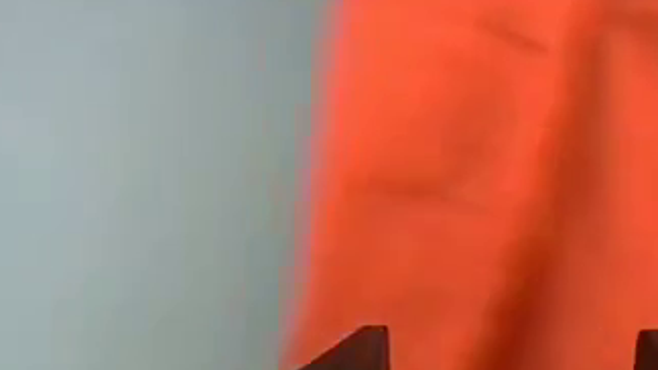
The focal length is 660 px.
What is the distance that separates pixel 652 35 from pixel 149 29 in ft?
0.476

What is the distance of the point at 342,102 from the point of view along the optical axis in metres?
0.182

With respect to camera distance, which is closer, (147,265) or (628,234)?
(628,234)

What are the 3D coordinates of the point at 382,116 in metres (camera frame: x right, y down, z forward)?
(0.014, -0.017, 0.173)

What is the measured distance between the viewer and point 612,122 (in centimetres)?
16.0

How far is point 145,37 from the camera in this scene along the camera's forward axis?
21.6 cm

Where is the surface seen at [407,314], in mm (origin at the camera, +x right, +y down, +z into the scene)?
(20, 33, 167)

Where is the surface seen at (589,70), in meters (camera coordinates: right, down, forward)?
(0.067, -0.030, 0.164)

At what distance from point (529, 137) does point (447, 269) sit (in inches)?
1.56

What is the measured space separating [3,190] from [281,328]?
0.104 metres

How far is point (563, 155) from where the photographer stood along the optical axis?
0.163 meters

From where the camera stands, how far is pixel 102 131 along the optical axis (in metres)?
0.218

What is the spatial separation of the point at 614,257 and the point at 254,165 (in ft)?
0.337

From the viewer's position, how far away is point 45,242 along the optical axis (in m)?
0.221

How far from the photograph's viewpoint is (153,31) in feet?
0.705

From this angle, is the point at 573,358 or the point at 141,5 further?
the point at 141,5

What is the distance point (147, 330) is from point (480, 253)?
0.103m

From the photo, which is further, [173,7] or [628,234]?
[173,7]

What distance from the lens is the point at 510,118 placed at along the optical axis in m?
0.166

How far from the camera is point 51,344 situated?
0.216 m

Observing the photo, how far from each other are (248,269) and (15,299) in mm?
80
